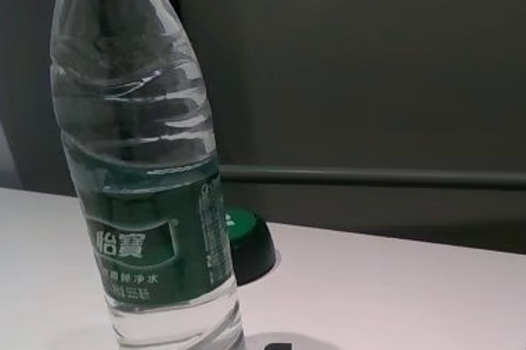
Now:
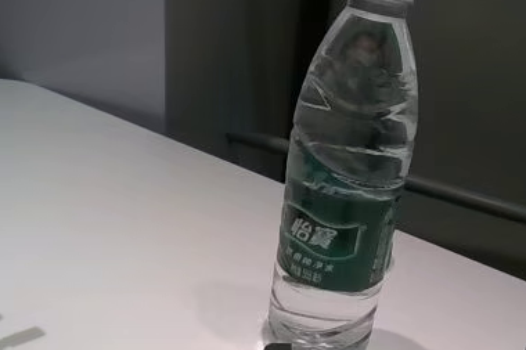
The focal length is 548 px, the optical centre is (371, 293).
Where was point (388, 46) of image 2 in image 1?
[130, 2]
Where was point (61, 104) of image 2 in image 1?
out of view
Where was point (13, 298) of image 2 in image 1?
out of view
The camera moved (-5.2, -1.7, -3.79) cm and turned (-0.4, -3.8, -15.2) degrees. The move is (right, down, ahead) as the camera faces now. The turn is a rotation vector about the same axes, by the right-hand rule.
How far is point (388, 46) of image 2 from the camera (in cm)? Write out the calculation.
Same point in image 1: (130, 2)
Lens distortion: small
With the camera's turn undone = (130, 2) rotated by (0.4, 3.8, 15.2) degrees = (254, -44)
Shift in x = 254 - 388 = -134 px
Pixels from centre = 254 - 371 = -117 px
Depth = (focal length * move right - pixels from centre * move ahead) / shift = (548 * (-5.2) - (-117) * (-3.79)) / (-134) = (-2849.6 - 443.43) / (-134) = -3293.03 / (-134) = 24.6 cm
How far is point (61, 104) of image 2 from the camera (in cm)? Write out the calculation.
Same point in image 1: out of view, so can't triangulate
Depth by eye ~ 64.7 cm
